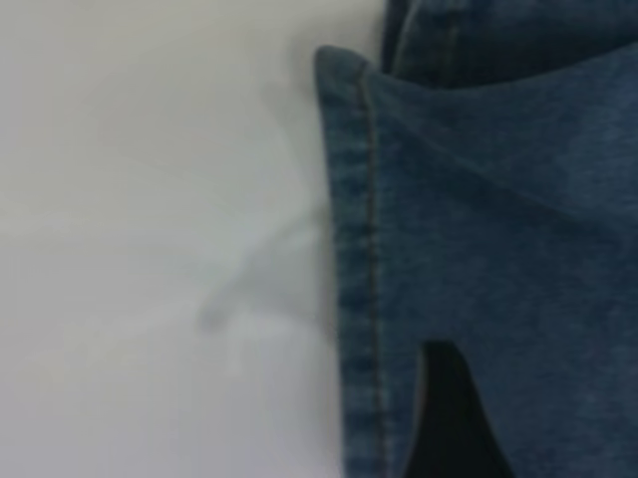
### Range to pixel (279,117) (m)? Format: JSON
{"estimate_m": 0.301}

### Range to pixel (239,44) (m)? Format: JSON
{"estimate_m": 0.303}

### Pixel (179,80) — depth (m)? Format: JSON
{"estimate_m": 0.306}

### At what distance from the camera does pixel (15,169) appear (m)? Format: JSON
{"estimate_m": 0.317}

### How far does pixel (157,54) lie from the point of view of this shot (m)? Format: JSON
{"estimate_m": 0.306}

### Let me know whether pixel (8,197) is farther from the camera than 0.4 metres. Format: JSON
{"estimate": false}

